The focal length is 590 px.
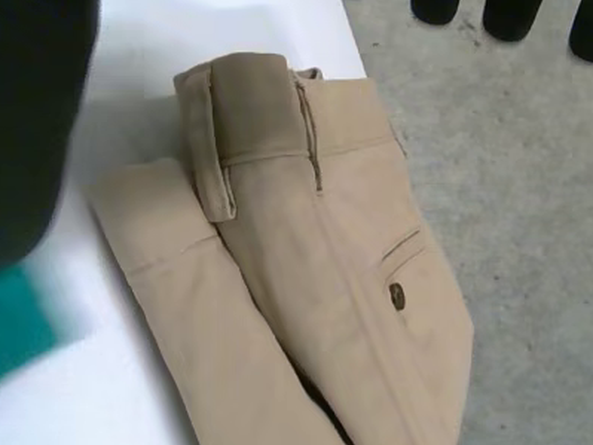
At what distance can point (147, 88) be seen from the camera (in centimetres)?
24.9

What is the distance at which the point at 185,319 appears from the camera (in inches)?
7.79

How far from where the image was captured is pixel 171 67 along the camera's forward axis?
268mm

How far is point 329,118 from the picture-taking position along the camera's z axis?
0.287m

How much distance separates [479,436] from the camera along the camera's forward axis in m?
0.690

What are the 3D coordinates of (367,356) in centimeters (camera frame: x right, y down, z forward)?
(2.6, 4.8, 21.0)

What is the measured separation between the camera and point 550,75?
528mm

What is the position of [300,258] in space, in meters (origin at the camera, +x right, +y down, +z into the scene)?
(0.002, 0.013, 0.208)

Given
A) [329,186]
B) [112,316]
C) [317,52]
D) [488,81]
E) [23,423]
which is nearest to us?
[23,423]

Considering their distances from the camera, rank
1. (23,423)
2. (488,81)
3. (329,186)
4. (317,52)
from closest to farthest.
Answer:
(23,423) < (329,186) < (317,52) < (488,81)

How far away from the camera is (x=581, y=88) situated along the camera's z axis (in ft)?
1.714

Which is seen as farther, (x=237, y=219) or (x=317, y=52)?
(x=317, y=52)

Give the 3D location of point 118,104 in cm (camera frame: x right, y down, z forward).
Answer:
(-6.8, -4.5, 22.9)

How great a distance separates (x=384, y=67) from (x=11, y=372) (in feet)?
1.600

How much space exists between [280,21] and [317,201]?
0.223m

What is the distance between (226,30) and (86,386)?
211mm

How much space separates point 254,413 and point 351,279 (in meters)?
0.058

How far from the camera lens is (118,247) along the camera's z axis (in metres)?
0.193

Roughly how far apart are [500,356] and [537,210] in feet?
0.581

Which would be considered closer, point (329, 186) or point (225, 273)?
point (225, 273)

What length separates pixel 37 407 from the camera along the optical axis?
6.63 inches
